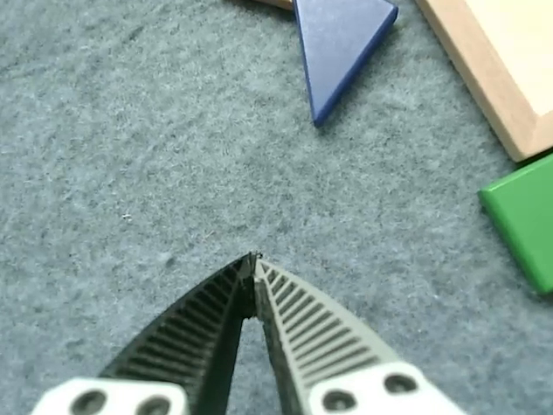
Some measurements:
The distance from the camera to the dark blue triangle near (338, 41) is 135 millimetres.
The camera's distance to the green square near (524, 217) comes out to 115 millimetres.
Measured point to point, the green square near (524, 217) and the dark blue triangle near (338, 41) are 80 millimetres apart.
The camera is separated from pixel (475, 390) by 123 millimetres.
